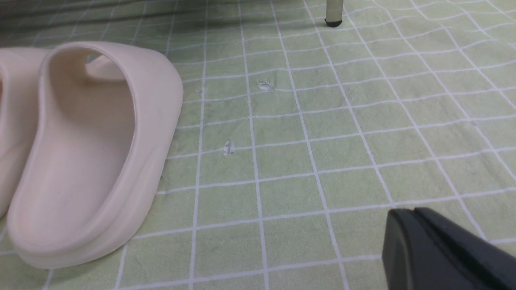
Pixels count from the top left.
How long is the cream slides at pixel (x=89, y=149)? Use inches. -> About 7.4 inches.
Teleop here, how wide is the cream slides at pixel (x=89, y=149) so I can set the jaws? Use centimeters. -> Approximately 10.0 centimeters.
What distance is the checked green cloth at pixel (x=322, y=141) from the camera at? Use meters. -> I'd say 0.328 meters.
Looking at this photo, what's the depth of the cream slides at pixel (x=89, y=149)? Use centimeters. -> Looks like 31.6 centimeters.
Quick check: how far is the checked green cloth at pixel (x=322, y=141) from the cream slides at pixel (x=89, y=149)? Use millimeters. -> Best guess: 204 millimeters.
